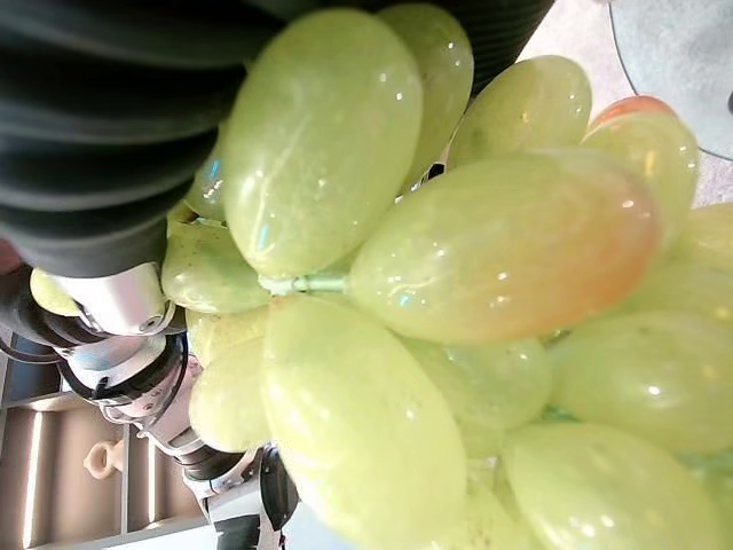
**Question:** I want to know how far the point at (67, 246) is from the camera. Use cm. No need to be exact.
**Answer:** 6 centimeters

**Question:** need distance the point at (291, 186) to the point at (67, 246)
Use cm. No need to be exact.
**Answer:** 4 centimeters

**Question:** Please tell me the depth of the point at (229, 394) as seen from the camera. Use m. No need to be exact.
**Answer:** 0.08 meters

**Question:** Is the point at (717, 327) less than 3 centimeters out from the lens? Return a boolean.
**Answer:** false

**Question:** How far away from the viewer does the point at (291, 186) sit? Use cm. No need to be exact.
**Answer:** 6 centimeters

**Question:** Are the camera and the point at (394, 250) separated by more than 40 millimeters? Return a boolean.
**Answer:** true

